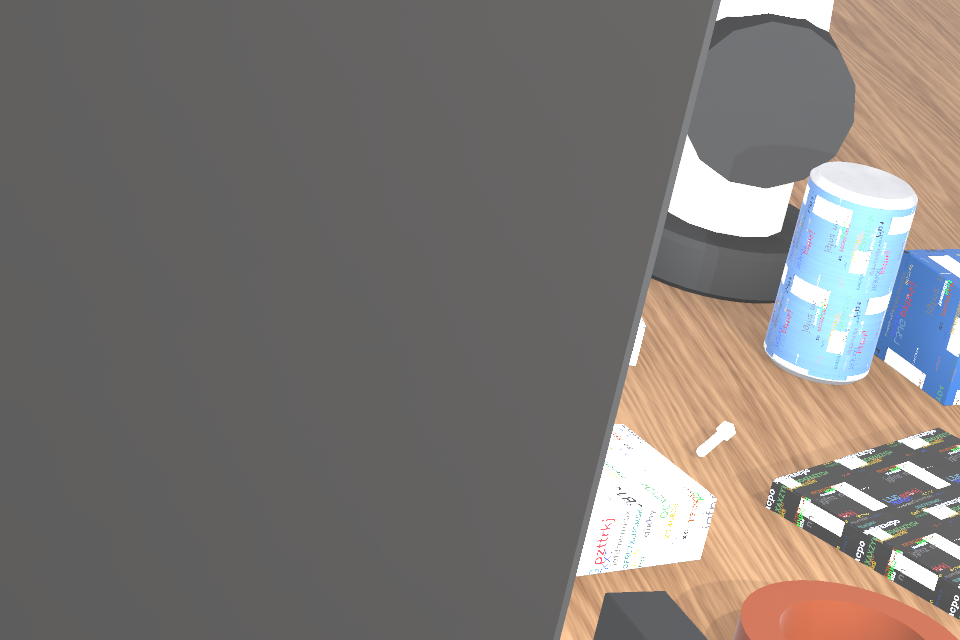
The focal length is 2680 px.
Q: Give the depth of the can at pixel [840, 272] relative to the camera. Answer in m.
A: 1.59
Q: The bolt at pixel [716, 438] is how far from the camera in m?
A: 1.49
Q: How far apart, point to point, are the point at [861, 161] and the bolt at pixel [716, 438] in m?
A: 0.60
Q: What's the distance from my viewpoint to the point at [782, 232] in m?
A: 1.75
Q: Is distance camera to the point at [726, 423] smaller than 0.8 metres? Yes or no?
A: no
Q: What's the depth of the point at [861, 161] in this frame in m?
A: 2.05
